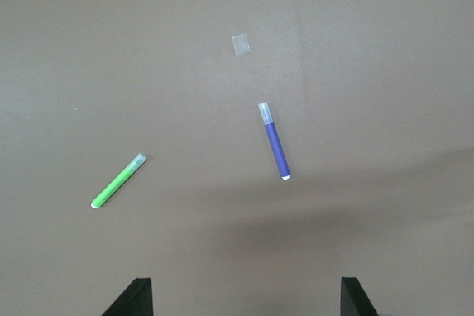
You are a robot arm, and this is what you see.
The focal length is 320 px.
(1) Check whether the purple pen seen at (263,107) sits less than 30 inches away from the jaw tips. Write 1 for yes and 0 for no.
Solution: 1
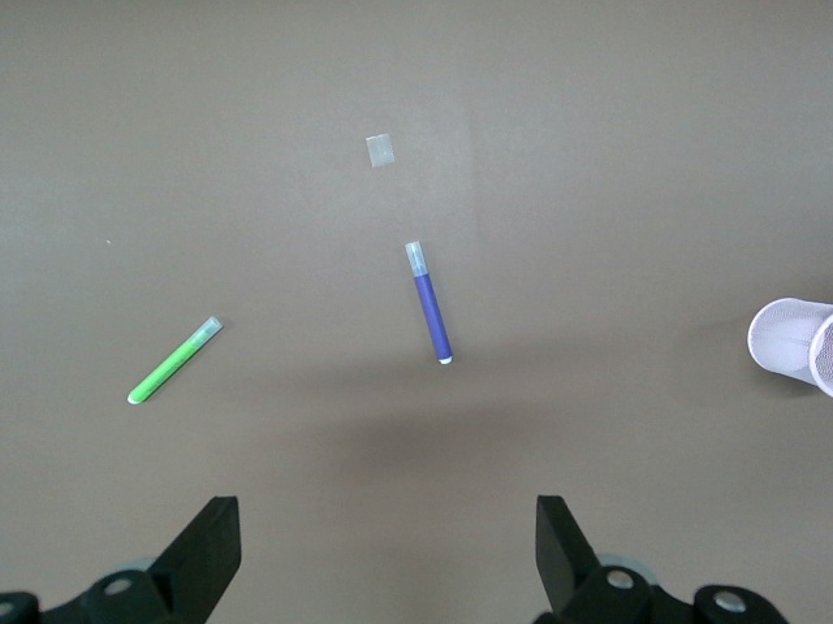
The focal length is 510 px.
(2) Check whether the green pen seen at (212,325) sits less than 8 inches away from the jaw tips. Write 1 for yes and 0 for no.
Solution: 0
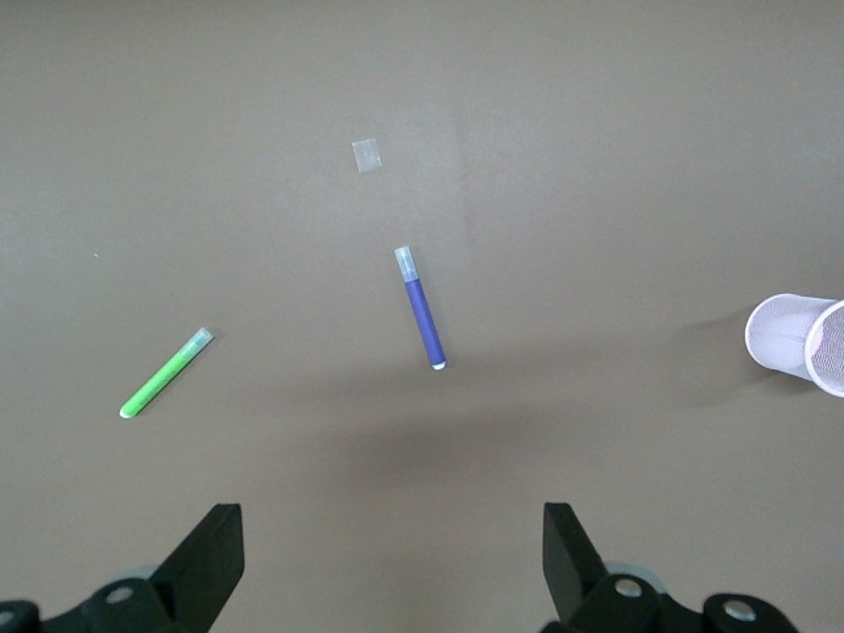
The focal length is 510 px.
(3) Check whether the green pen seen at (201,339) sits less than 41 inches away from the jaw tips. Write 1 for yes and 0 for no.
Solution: 1
